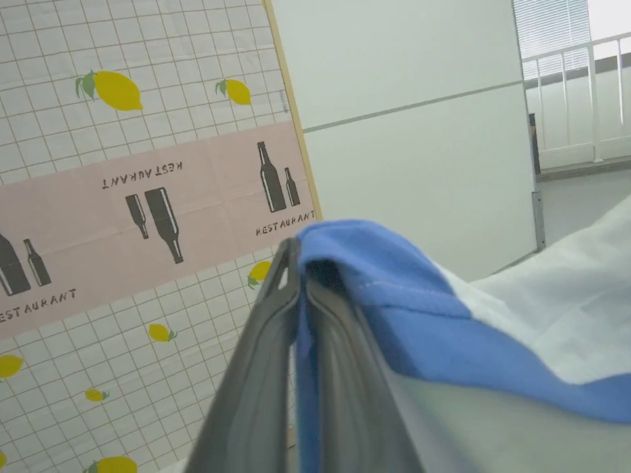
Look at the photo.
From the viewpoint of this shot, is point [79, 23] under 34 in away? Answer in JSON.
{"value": true}
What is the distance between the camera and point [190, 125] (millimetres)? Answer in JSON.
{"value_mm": 713}
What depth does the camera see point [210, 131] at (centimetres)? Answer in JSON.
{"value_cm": 73.4}
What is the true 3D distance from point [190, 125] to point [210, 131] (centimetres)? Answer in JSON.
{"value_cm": 4.6}
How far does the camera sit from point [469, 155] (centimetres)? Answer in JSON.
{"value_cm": 135.0}
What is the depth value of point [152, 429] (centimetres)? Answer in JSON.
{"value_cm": 78.4}
